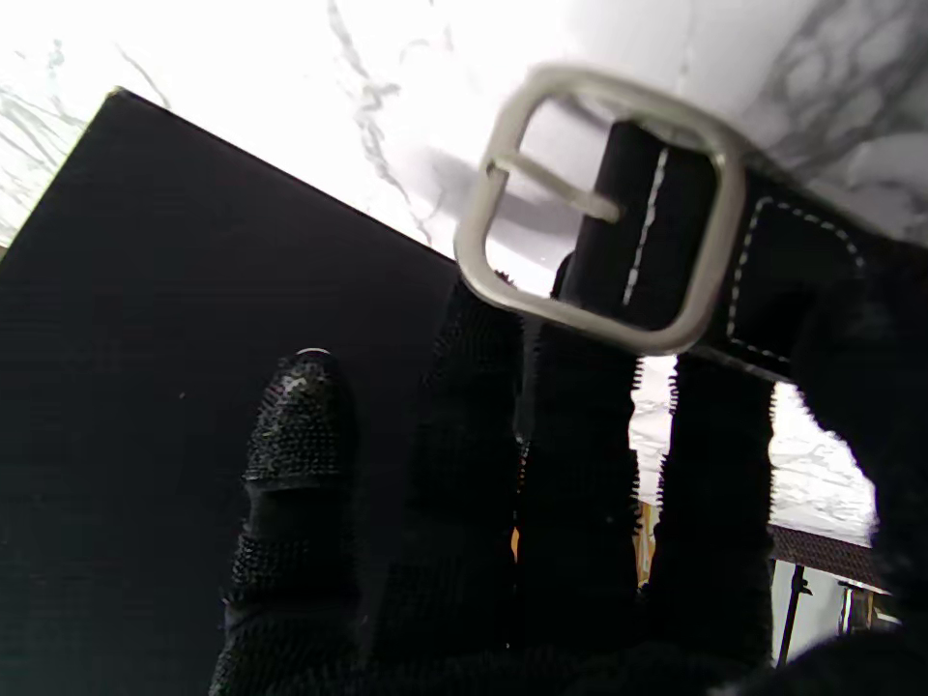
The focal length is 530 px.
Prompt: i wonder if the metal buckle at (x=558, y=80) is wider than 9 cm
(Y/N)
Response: N

